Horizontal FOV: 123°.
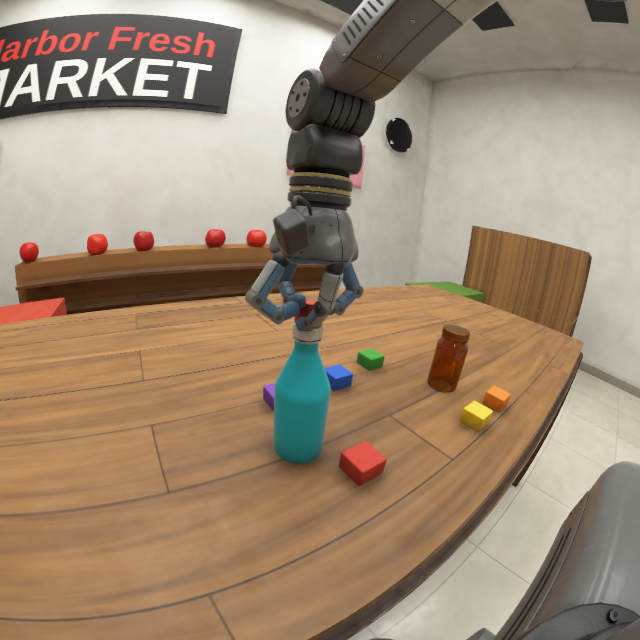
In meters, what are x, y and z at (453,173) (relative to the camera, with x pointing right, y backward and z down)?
(2.072, -3.922, -2.273)

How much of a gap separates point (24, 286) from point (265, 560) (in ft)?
6.882

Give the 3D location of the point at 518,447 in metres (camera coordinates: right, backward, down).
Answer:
(0.342, -0.402, 0.220)

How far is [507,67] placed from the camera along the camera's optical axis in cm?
257.1

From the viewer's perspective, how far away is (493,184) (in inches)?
134.94

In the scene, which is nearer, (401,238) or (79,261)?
(79,261)

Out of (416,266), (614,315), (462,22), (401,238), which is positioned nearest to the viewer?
(462,22)

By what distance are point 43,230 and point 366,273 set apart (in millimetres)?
4059

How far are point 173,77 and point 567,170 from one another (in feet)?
14.991

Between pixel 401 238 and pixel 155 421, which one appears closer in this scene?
pixel 155 421

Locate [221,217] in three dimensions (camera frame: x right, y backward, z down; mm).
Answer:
(-1020, -2848, -1061)

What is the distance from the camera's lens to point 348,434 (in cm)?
43.6

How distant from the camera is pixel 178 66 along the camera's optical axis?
1909 millimetres

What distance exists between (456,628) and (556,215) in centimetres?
412.4

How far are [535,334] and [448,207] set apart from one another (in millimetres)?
3755

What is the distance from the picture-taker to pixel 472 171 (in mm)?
3651

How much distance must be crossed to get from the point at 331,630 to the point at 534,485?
169.7cm

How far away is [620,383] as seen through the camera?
2219 mm

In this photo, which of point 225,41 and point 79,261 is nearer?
point 79,261

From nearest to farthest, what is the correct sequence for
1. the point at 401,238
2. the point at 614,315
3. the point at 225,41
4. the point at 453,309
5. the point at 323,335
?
the point at 323,335 < the point at 453,309 < the point at 225,41 < the point at 614,315 < the point at 401,238

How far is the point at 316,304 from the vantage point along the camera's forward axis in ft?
0.904

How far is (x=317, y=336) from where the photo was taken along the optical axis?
12.90 inches

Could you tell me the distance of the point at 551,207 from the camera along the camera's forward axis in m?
2.806
